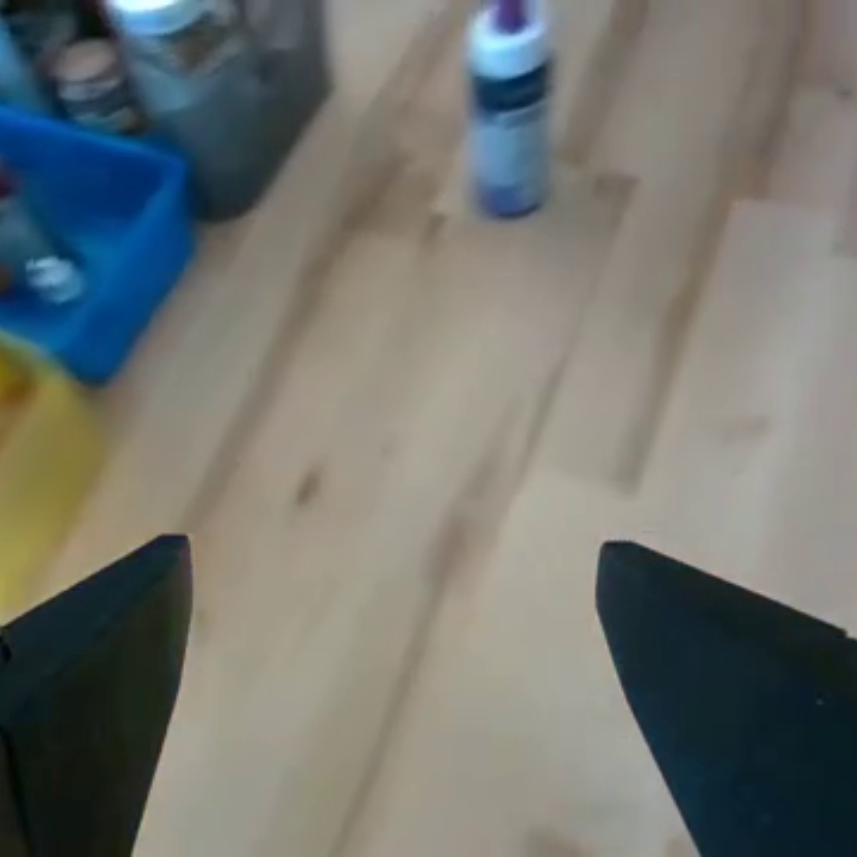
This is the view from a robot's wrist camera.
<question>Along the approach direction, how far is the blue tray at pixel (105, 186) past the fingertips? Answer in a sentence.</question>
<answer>The forward offset of the blue tray at pixel (105, 186) from the gripper's fingertips along the gripper's pointing direction is 32.3 cm.</answer>
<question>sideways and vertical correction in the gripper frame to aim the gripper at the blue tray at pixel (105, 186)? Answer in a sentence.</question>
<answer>In the end effector's frame, pointing the fingers straight at the blue tray at pixel (105, 186) calls for a shift of 12.6 cm left and 4.0 cm up.</answer>
